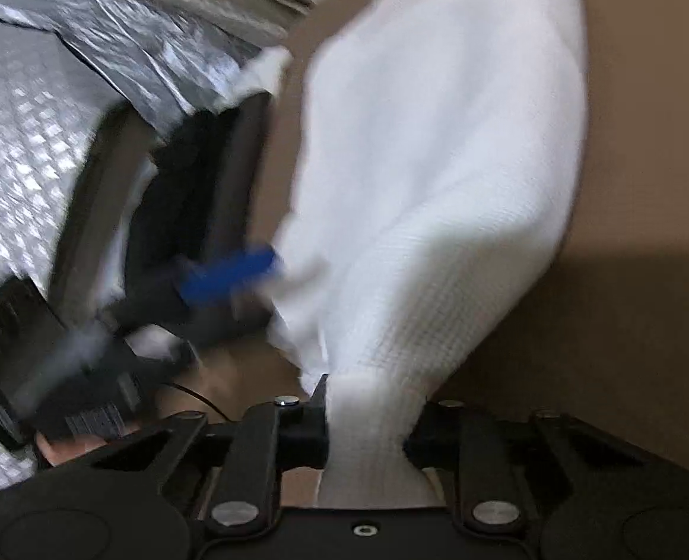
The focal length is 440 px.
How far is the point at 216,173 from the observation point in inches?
23.68

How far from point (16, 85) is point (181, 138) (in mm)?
848

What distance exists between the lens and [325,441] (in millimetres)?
95

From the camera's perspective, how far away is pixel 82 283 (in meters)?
1.168

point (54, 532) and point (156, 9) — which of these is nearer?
point (54, 532)

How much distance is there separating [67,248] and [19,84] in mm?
518

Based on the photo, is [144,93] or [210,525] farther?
[144,93]

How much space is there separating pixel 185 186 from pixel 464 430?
589 mm

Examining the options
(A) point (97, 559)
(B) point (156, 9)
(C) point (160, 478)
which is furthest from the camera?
(B) point (156, 9)

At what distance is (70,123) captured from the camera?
968 mm

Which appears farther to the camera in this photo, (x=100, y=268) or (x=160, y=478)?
(x=100, y=268)

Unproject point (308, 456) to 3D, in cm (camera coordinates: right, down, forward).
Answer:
(-0.8, 4.0, 9.5)

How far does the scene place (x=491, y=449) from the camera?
7.6 centimetres

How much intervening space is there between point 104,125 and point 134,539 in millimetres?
1280

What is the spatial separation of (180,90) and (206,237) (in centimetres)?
87.3

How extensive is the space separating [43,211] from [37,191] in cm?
5.8

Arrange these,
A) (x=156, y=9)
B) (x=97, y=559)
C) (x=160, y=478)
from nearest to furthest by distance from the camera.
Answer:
(x=97, y=559) < (x=160, y=478) < (x=156, y=9)

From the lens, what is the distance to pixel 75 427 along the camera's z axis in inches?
6.98

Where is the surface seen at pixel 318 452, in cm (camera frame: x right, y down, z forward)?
(-0.6, 3.8, 9.5)

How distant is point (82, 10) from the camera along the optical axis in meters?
1.012

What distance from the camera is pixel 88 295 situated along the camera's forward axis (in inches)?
46.37

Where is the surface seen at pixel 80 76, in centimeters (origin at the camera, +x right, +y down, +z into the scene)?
(-76.8, -58.9, 102.2)

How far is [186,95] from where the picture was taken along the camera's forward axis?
47.44 inches
